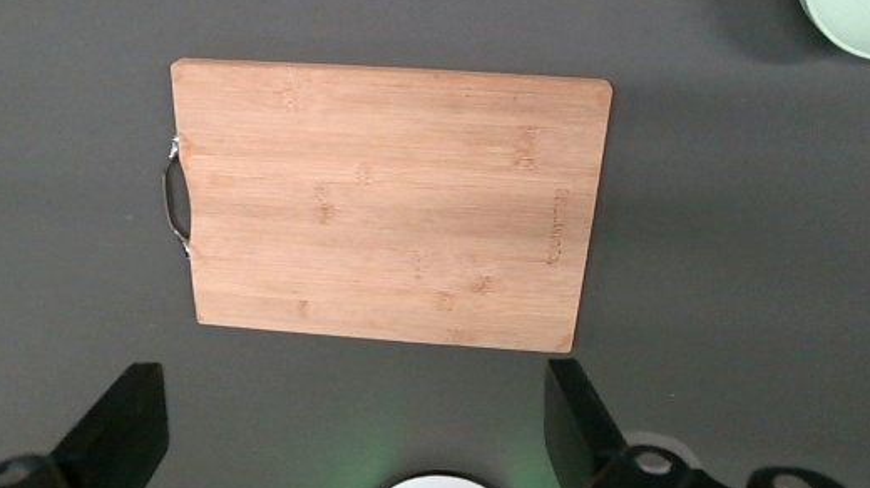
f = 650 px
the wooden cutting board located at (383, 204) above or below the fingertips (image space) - Above.
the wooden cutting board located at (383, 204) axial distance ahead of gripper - 36 centimeters.
